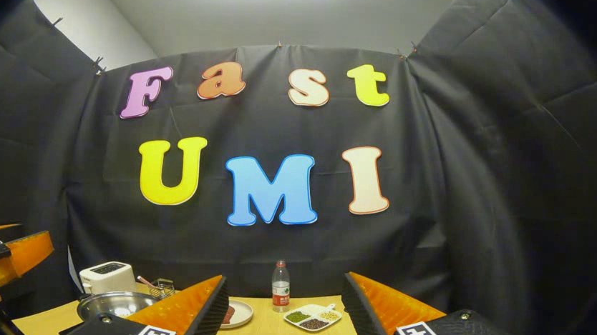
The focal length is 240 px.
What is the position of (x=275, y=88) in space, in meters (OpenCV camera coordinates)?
(-0.097, -0.413, 0.999)

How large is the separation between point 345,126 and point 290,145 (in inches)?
9.94

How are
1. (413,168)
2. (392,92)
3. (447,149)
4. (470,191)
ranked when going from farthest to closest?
(392,92)
(413,168)
(447,149)
(470,191)

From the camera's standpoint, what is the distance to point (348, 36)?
2.125 meters

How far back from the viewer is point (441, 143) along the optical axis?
78.9 cm

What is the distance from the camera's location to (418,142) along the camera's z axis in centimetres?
88.1

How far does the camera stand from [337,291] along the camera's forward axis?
761 millimetres

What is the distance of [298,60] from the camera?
1.071m

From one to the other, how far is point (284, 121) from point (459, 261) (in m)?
0.921

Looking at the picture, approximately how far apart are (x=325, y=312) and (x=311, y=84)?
3.474 feet

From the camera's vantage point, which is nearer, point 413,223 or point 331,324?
point 331,324

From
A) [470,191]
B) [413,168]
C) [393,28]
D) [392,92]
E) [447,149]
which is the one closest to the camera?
[470,191]

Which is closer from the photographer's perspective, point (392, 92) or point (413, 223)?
point (413, 223)

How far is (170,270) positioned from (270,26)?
2.524 m

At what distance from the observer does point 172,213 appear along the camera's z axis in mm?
807

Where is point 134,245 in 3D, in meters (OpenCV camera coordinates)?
(-0.686, 0.363, 0.734)

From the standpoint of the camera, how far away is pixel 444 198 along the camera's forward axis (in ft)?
2.383

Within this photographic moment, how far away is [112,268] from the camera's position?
19.90 inches

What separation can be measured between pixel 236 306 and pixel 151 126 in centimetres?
94.9

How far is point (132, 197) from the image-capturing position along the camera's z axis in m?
0.785

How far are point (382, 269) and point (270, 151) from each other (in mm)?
697

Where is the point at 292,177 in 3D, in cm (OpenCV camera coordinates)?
(-2.3, 4.3, 87.8)

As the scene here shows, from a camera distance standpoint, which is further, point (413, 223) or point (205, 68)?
point (205, 68)
